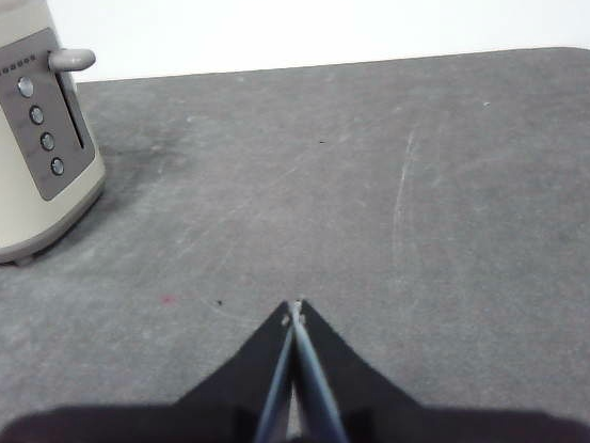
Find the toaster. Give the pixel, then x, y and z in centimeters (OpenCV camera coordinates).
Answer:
(9, 126), at (-19.3, -6.4, 32.6)

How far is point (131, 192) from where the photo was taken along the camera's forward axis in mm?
454

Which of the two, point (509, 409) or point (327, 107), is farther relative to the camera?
point (327, 107)

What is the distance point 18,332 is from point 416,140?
1.246ft

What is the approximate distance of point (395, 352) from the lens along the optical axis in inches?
10.45

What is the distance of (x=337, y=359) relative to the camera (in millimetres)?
95

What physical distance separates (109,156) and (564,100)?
503mm

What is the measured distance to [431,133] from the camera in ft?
1.623

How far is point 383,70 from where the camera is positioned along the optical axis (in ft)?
2.238

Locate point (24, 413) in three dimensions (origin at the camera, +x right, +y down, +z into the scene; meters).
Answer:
(-0.144, 0.102, 0.257)

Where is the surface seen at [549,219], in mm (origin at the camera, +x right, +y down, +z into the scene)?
(186, -2, 352)

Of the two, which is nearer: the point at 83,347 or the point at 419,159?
the point at 83,347

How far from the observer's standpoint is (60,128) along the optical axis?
0.372 meters

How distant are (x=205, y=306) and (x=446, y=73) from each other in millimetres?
494

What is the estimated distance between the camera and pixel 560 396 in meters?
0.234

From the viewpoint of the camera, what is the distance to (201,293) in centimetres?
32.3

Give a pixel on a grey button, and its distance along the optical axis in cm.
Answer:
(26, 88), 33.7 cm

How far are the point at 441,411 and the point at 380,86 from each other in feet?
2.011

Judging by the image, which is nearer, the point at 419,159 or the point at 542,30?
the point at 419,159
